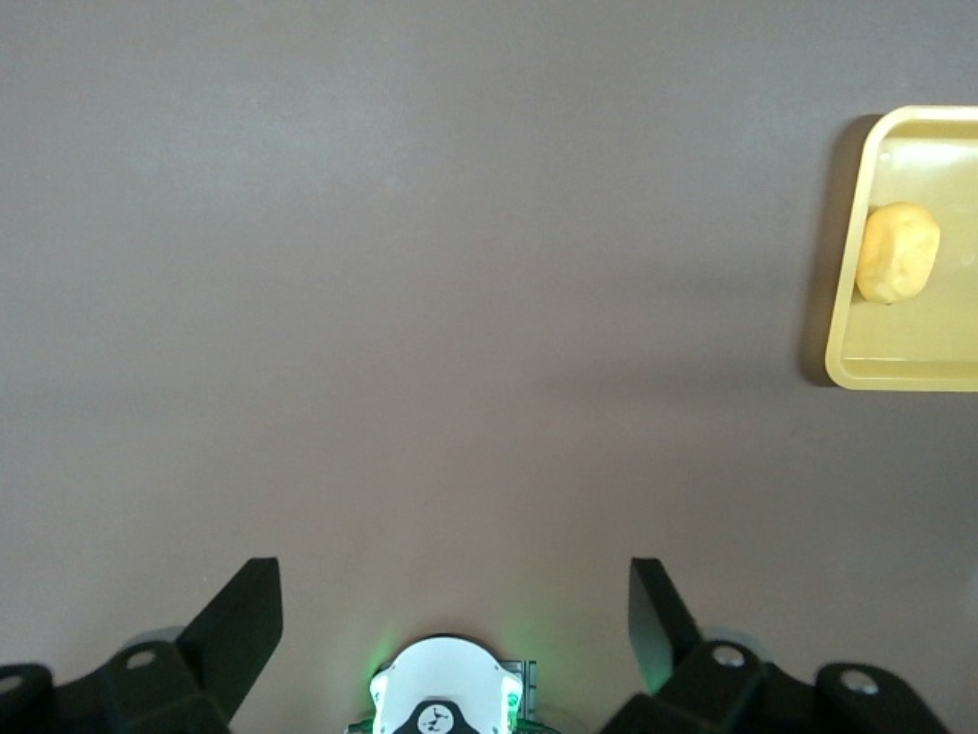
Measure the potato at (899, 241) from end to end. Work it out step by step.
Physical size ≈ 9.1 cm
Edge pixels: (887, 303), (908, 203)
Size in the image = √((908 - 887)² + (303 - 203)²) = 102 px
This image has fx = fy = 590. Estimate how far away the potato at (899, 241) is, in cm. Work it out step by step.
Depth = focal length × physical size / size in the image = 590 × 9.1 / 102 = 52.6 cm
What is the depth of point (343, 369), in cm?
61.7
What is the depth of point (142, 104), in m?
0.551
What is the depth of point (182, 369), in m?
0.622
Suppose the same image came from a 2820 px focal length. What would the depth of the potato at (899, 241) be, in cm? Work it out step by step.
Depth = focal length × physical size / size in the image = 2820 × 9.1 / 102 = 251.6 cm
